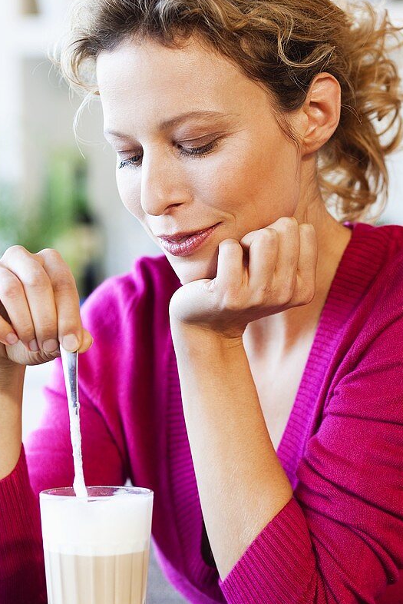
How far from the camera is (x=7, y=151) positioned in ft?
9.71

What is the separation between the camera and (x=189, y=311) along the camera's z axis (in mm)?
1143

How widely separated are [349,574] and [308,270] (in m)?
0.34

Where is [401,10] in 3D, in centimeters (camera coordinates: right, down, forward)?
(56, -81, 283)

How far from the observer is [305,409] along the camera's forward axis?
4.32 ft

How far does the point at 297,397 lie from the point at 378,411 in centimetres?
23

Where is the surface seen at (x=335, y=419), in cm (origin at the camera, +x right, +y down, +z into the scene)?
(15, 13, 114)

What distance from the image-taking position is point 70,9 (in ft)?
4.59

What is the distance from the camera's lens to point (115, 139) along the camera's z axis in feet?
4.01

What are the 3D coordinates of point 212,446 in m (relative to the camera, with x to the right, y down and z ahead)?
(0.01, 0.16, 1.10)

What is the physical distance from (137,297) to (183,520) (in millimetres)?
348

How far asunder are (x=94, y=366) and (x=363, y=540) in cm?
58

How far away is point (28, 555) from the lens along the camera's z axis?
1.22 meters

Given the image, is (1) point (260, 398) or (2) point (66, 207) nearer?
(1) point (260, 398)

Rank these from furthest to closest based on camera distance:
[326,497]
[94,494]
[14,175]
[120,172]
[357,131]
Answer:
[14,175] → [357,131] → [120,172] → [326,497] → [94,494]

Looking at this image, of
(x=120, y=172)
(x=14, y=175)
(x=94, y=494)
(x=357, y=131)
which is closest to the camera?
(x=94, y=494)

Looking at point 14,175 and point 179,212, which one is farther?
point 14,175

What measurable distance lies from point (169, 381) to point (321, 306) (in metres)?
0.25

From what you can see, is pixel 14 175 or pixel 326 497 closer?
pixel 326 497

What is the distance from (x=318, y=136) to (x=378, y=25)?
497 mm

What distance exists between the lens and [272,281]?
1.15 m

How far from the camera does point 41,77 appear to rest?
3.07 metres

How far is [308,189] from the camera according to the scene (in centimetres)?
142
